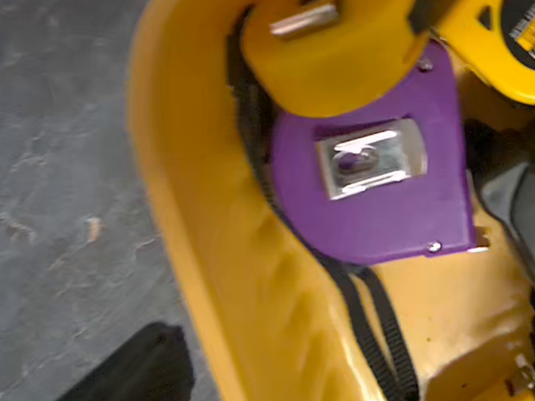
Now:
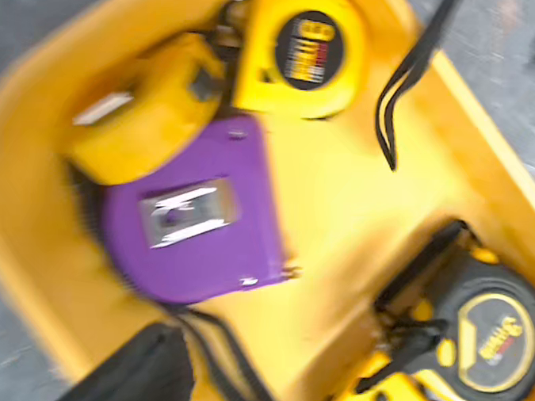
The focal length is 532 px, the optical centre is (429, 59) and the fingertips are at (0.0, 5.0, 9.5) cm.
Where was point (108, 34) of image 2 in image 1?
out of view
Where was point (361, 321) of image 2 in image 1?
[507, 341]
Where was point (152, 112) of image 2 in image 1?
[356, 41]
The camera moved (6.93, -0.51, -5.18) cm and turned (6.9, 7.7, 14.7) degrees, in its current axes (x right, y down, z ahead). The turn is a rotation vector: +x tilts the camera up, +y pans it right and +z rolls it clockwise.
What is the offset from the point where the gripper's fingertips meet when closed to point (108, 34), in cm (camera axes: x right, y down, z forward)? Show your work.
Match in image 1: out of view, so can't triangulate
Depth ≈ 19.9 cm
Right of the camera = (x − centre x) × depth / focal length = (108 − 429) × 19.9 / 532 = -12.0 cm
Down from the camera = (y − centre y) × depth / focal length = (34 − 59) × 19.9 / 532 = -0.9 cm
From the fingertips = (right, down, depth) − fingertips = (-12.0, -0.9, 19.9) − (0.0, 5.0, 9.5) = (-12.0, -5.9, 10.4) cm
Between the fingers? no
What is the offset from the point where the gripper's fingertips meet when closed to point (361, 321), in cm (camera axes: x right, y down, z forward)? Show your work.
Match in image 1: (507, 341)
Lens distortion: small
Without the rotation = (507, 341) rotated by (-6.9, -7.7, -14.7) degrees = (519, 399)
Disparity in x = 519 − 361 = 158 px
Pixels from centre = 519 − 429 = 90 px
Depth = (focal length × move right − pixels from centre × move ahead) / disparity = (532 × 6.93 − 90 × (-5.18)) / 158 = (3686.76 − (-466.2)) / 158 = 4152.96 / 158 = 26.3 cm
Right of the camera ≈ -3.4 cm
Down from the camera ≈ 12.1 cm
From the fingertips = (right, down, depth) − fingertips = (-3.4, 12.1, 26.3) − (0.0, 5.0, 9.5) = (-3.4, 7.1, 16.8) cm
Between the fingers? no
